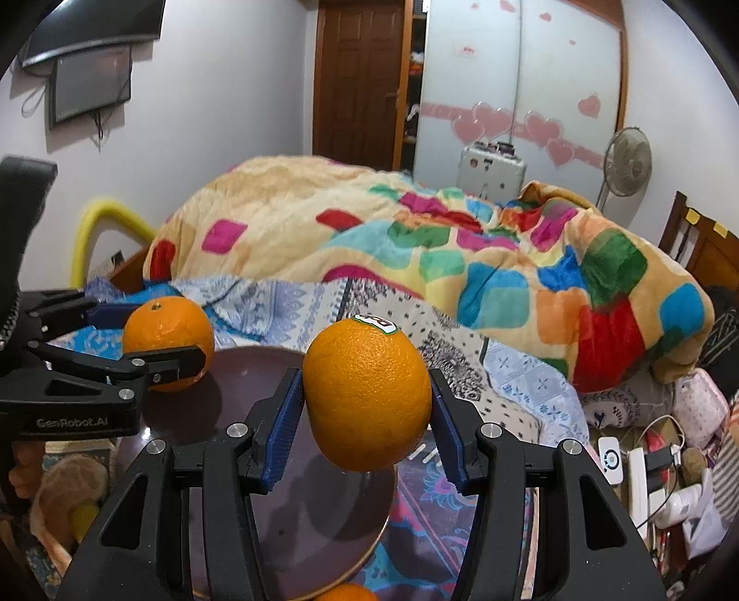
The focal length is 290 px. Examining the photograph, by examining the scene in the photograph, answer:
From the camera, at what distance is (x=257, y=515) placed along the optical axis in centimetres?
12.9

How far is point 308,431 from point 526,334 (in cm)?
33.2

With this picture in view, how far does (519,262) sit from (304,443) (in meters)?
0.482

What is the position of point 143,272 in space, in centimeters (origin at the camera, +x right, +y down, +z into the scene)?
(-55.4, -8.8, 57.0)

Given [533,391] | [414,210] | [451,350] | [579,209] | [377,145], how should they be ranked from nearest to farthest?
[451,350] < [533,391] < [579,209] < [414,210] < [377,145]

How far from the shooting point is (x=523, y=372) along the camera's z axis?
340 millimetres

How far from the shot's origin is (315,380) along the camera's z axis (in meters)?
0.098

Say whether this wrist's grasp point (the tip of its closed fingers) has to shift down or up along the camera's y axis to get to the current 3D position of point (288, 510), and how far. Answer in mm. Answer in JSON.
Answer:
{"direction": "down", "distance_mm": 85}

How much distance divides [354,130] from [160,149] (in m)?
1.697

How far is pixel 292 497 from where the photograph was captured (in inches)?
5.59

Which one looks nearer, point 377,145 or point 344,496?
point 344,496

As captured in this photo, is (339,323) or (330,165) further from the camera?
(330,165)

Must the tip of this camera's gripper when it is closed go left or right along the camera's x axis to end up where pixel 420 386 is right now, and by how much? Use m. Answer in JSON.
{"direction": "right", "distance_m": 0.019}

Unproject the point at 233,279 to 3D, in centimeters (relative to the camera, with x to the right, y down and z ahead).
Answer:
(-20.3, -4.4, 42.4)

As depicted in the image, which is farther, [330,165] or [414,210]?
[330,165]

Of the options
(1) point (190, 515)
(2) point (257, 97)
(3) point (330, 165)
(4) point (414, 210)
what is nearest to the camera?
(1) point (190, 515)

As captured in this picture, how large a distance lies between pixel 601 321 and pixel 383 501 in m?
0.450

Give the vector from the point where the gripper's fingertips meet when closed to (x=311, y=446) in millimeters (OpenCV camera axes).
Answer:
(-34, 56, 42)

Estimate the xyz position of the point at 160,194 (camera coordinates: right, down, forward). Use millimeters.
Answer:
(-1016, -565, 1102)

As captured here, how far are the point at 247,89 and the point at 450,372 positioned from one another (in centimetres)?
209.7

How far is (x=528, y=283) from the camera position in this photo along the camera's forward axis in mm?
419

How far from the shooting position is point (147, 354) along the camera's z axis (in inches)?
4.37

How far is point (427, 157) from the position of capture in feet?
5.488

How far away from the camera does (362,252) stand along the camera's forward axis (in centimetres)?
40.2

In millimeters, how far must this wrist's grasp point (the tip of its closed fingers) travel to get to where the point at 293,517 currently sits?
97

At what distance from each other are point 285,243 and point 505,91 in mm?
1773

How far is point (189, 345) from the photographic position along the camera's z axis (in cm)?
14.4
